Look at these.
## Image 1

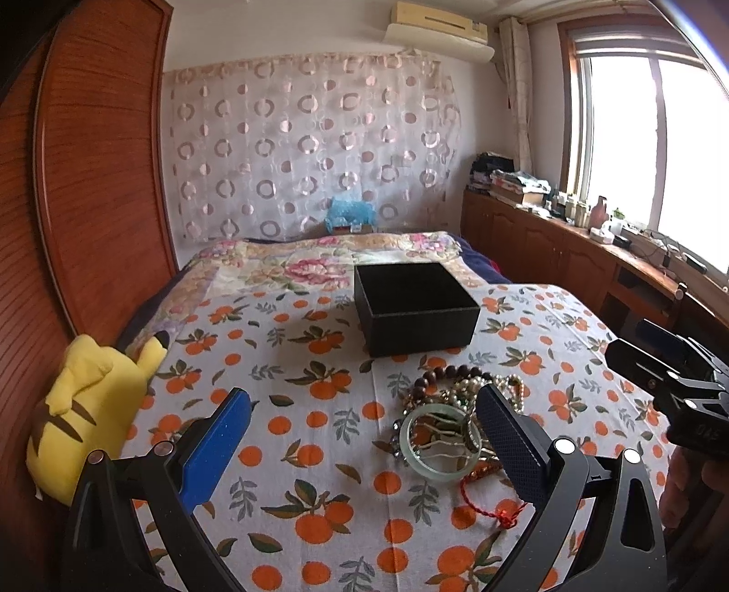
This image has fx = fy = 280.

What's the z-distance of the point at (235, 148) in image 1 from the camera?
163 cm

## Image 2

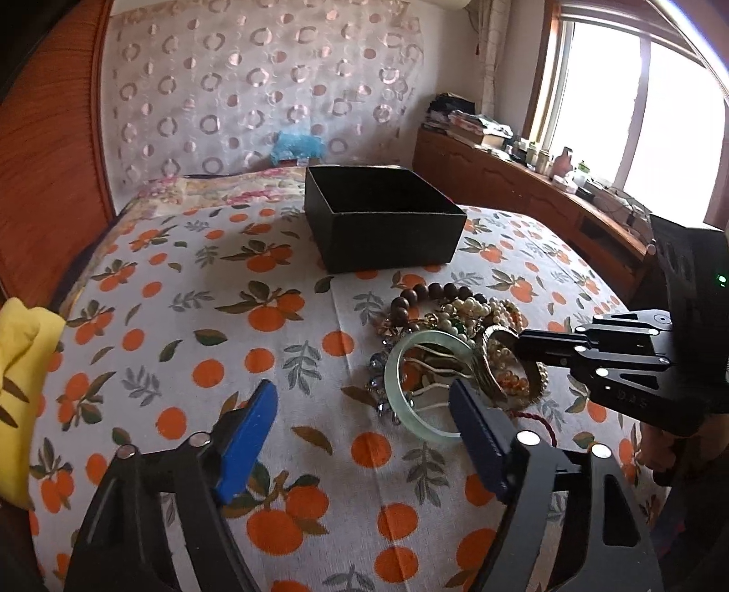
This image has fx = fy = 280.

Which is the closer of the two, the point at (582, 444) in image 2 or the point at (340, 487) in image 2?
the point at (340, 487) in image 2

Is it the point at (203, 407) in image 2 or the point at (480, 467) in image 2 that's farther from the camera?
the point at (203, 407) in image 2

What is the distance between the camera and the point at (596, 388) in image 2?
11 cm

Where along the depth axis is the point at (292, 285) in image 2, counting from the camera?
22 cm

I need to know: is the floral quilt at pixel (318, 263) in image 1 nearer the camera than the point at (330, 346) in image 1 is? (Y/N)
N

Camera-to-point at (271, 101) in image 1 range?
151 cm

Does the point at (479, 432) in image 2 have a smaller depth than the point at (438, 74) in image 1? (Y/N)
Y

